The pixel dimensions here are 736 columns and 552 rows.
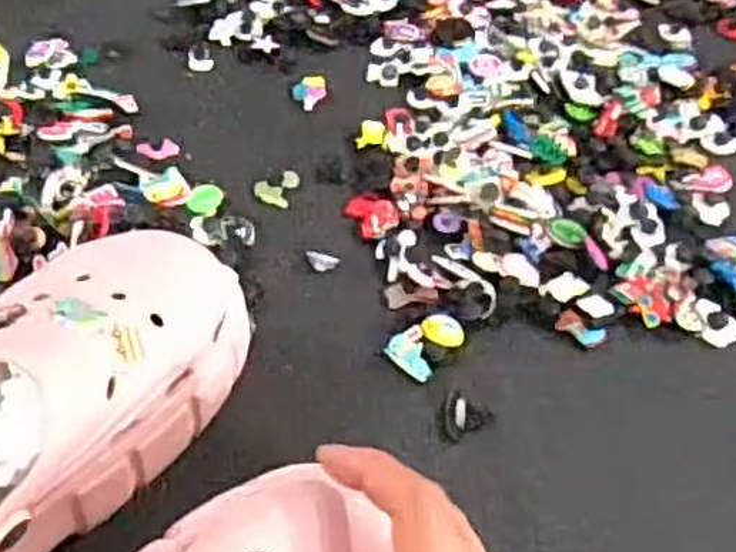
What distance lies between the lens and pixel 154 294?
17.20 inches

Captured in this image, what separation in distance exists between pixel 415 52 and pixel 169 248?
32.6cm

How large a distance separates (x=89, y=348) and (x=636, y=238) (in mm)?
357

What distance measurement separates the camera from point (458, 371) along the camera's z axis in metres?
0.519

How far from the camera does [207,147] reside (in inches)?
25.04

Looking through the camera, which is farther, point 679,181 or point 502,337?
point 679,181

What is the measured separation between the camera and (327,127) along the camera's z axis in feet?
2.160

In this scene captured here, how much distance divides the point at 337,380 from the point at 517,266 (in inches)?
5.38

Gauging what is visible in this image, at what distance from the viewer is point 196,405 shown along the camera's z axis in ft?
1.474

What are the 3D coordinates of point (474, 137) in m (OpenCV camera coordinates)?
(0.072, -0.096, 0.642)

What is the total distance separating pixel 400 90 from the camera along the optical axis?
687mm

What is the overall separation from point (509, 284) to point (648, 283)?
0.079 m

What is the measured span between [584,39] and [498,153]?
6.79 inches

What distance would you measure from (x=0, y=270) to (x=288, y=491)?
27.0cm

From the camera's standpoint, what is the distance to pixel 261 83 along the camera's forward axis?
690 mm

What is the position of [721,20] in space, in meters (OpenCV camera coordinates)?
(0.284, -0.208, 0.769)

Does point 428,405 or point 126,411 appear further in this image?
point 428,405

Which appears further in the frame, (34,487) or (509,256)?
(509,256)

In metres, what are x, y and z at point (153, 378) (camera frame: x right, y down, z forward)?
(-0.098, 0.047, 0.415)

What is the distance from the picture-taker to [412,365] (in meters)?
0.515

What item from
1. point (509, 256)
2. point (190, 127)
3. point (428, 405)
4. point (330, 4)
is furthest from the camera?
point (330, 4)

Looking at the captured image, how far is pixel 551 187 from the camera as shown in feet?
2.020

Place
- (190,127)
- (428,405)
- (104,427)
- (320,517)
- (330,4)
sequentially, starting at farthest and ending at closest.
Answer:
(330,4) > (190,127) > (428,405) > (104,427) > (320,517)
